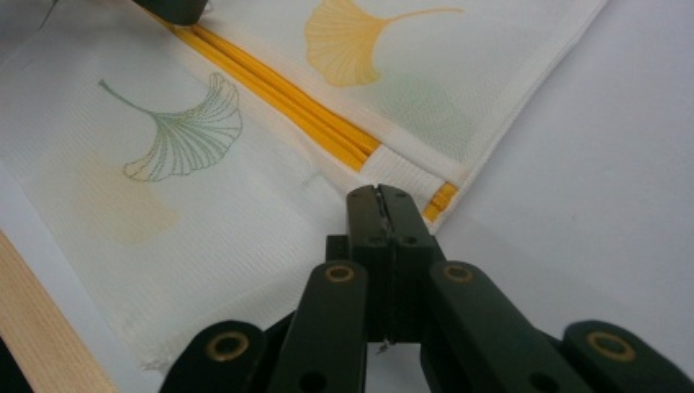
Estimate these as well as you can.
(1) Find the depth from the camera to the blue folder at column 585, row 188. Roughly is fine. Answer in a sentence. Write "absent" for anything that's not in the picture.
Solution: absent
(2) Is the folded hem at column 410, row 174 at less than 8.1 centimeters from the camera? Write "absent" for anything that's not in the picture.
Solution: No.
